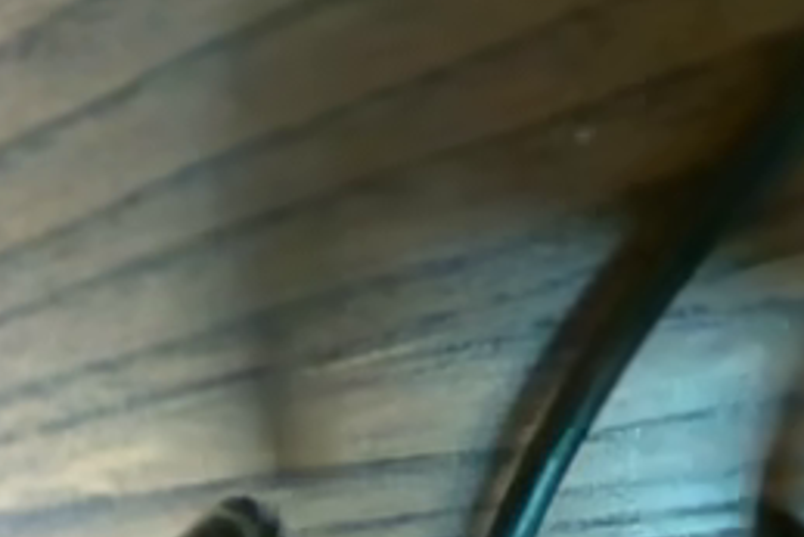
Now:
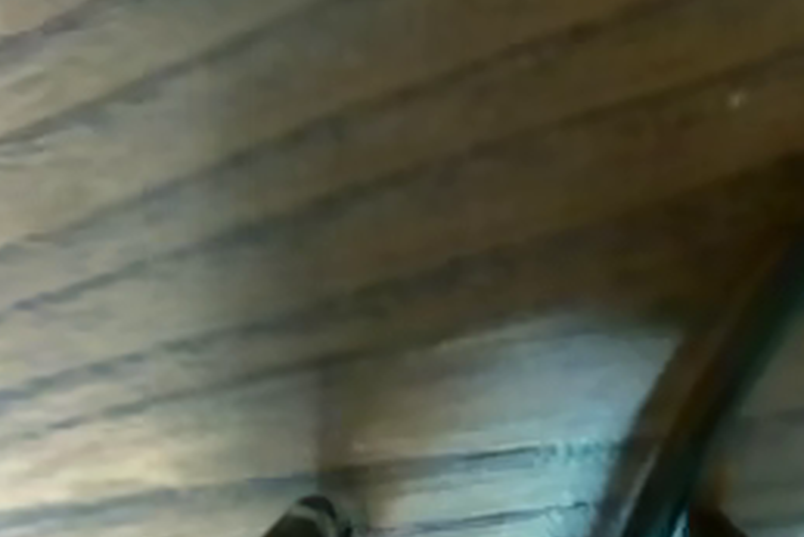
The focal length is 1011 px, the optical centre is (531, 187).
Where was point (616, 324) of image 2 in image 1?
[494, 342]
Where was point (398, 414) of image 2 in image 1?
[302, 425]
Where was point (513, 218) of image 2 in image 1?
[389, 248]
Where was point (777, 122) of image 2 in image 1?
[623, 156]
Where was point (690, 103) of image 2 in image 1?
[541, 141]
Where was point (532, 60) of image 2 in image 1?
[391, 104]
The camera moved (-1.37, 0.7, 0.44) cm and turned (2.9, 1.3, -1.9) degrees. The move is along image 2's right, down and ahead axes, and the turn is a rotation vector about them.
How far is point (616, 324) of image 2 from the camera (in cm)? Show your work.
Match in image 1: (494, 342)
Lens distortion: small
With the camera's turn undone = (494, 342) rotated by (-2.9, -1.3, 1.9) degrees = (465, 393)
Parallax in x = 465 - 616 = -151 px
Pixels from centre = 465 - 531 = -66 px
Depth = (focal length · move right - pixels from centre · move ahead) / parallax = (1011 · (-1.37) - (-66) · 0.44) / (-151) = (-1385.07 - (-29.04)) / (-151) = -1356.03 / (-151) = 9.0 cm
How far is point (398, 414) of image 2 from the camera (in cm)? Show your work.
Match in image 1: (302, 425)
Lens distortion: small
With the camera's turn undone = (302, 425) rotated by (-2.9, -1.3, 1.9) degrees = (266, 473)
Parallax in x = 266 - 398 = -132 px
Pixels from centre = 266 - 531 = -265 px
Depth = (focal length · move right - pixels from centre · move ahead) / parallax = (1011 · (-1.37) - (-265) · 0.44) / (-132) = (-1385.07 - (-116.6)) / (-132) = -1268.47 / (-132) = 9.6 cm
